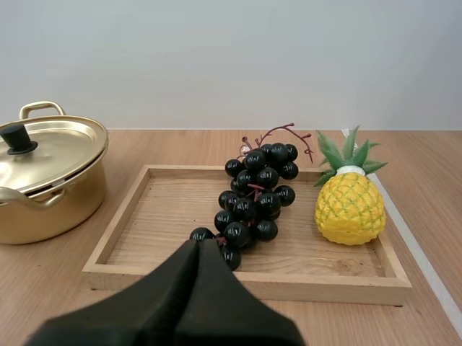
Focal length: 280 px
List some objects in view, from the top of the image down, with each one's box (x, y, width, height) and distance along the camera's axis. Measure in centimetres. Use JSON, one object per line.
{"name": "gold metal pot", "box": [0, 101, 108, 143], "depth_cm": 25.4}
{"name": "black grape bunch", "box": [190, 123, 123, 147], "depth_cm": 25.1}
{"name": "yellow toy pineapple", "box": [315, 128, 71, 117], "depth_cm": 23.2}
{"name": "wooden tray", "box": [83, 166, 328, 139], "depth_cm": 31.0}

